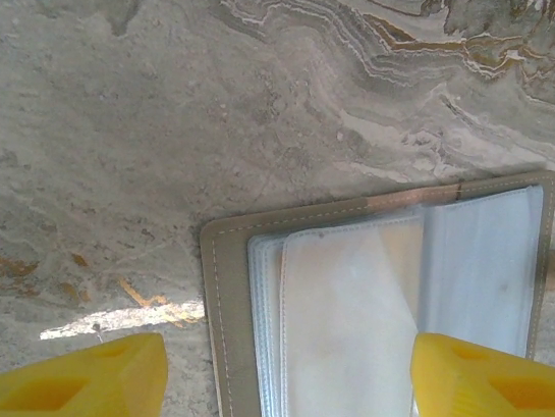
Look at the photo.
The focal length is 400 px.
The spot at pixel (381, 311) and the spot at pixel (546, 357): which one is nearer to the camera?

spot at pixel (381, 311)

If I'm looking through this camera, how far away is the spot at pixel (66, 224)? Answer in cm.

10.9

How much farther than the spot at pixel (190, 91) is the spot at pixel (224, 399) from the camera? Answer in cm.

2.7

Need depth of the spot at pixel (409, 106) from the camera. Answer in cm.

14.3

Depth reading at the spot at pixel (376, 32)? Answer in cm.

13.1

